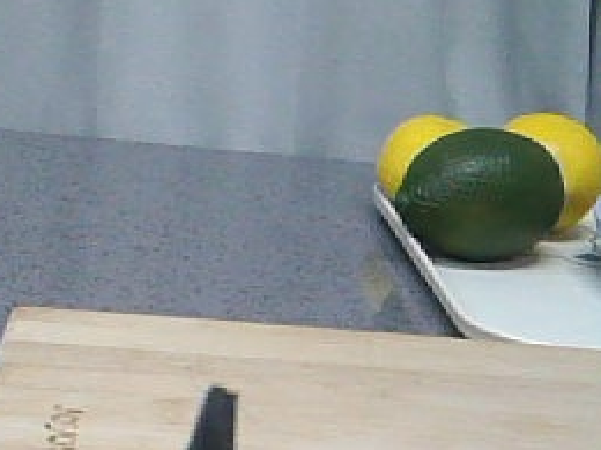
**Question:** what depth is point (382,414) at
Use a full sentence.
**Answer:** In camera coordinates, point (382,414) has a depth of 36.1 centimeters.

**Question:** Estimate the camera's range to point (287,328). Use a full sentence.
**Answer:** Seen from the camera, point (287,328) lies at a depth of 42.1 centimeters.

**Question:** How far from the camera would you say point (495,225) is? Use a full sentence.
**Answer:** Measured from the camera, point (495,225) is 56.2 centimeters away.

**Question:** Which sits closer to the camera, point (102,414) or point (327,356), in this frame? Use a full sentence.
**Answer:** Of point (102,414) and point (327,356), the one in front from the camera's view is point (102,414).

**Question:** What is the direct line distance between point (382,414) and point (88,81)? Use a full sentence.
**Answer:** A straight line from point (382,414) to point (88,81) would be 46.8 centimeters long.

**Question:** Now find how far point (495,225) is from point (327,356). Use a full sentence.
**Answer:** The estimated distance from point (495,225) to point (327,356) is 18.8 centimeters.

